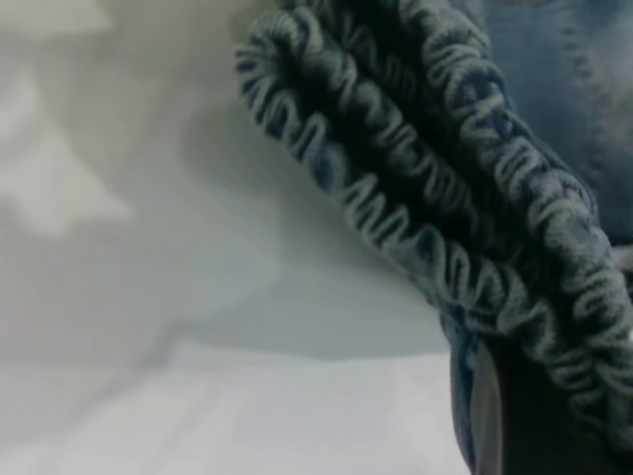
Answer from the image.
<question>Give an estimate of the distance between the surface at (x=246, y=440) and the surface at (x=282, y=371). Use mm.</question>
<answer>Approximately 27 mm</answer>
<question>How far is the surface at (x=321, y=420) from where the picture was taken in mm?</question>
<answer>Approximately 235 mm</answer>
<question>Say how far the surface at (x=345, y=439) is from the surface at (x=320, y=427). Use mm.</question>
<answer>Approximately 15 mm</answer>
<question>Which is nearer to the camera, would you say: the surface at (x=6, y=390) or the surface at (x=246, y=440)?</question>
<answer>The surface at (x=6, y=390)</answer>
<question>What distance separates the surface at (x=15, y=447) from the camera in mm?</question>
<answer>Approximately 175 mm</answer>
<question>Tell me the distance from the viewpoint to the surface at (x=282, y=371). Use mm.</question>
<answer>Approximately 223 mm</answer>
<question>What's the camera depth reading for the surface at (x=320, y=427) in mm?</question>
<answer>Approximately 236 mm</answer>
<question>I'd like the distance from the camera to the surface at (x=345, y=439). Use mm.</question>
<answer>Approximately 245 mm</answer>
